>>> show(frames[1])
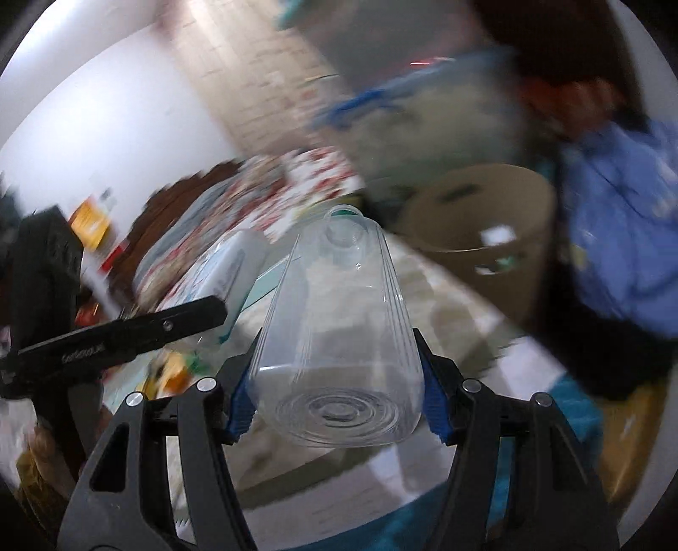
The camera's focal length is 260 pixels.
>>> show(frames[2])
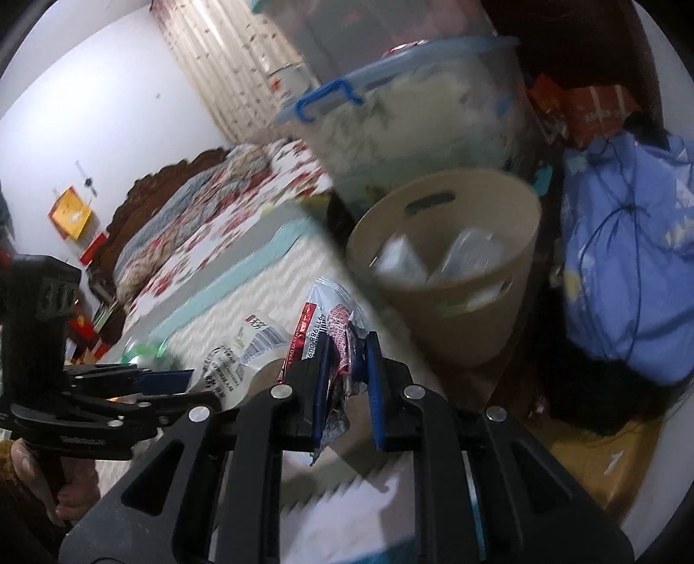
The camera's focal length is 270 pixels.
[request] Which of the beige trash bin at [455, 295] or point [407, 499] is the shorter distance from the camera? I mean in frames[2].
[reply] point [407, 499]
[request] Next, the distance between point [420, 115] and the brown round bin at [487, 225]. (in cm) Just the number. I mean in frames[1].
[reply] 22.7
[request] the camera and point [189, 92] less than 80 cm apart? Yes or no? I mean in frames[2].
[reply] No
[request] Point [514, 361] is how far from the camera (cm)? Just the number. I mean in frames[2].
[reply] 34.5
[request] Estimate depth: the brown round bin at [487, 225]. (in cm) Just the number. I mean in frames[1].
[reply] 39.7
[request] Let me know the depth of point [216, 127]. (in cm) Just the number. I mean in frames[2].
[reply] 209.5
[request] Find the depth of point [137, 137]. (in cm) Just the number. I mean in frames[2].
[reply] 162.9
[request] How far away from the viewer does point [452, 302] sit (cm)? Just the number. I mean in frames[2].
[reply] 22.0
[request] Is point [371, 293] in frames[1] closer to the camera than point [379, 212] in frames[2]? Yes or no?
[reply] Yes
